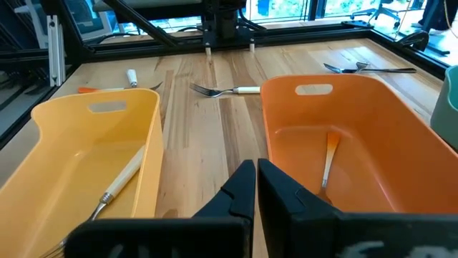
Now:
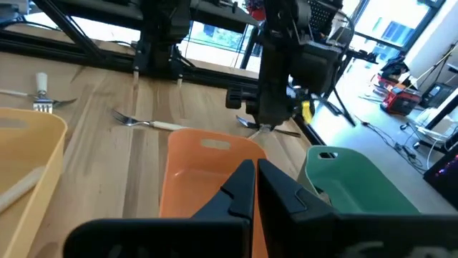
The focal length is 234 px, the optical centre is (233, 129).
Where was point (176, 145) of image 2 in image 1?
[269, 99]
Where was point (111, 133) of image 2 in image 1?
[199, 107]
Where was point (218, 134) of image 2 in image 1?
[316, 76]
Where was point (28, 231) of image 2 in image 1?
[148, 195]
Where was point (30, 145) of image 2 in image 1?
[133, 125]
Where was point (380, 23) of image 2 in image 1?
out of view
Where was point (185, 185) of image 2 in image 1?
[288, 144]
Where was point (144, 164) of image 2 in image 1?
[238, 129]
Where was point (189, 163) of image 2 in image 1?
[287, 120]
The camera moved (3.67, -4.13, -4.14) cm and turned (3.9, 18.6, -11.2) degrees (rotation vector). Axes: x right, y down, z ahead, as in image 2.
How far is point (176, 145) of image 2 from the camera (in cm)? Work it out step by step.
Match in image 1: (269, 99)
Lens distortion: small
Without the rotation = (269, 99) rotated by (-3.9, -18.6, 11.2) degrees = (196, 115)
Parallax in y = 115 - 145 = -30 px
Pixels from centre = 115 - 129 = -14 px
Depth = (focal length × move down - pixels from centre × move ahead) / parallax = (234 × (-4.13) - (-14) × (-4.14)) / (-30) = (-966.42 - 57.96) / (-30) = -1024.38 / (-30) = 34.1 cm
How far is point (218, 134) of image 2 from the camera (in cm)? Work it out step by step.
Match in image 1: (316, 76)
Lens distortion: small
Without the rotation = (316, 76) rotated by (-3.9, -18.6, 11.2) degrees = (243, 104)
Parallax in y = 104 - 134 = -30 px
Pixels from centre = 104 - 129 = -25 px
Depth = (focal length × move down - pixels from centre × move ahead) / parallax = (234 × (-4.13) - (-25) × (-4.14)) / (-30) = (-966.42 - 103.5) / (-30) = -1069.92 / (-30) = 35.7 cm
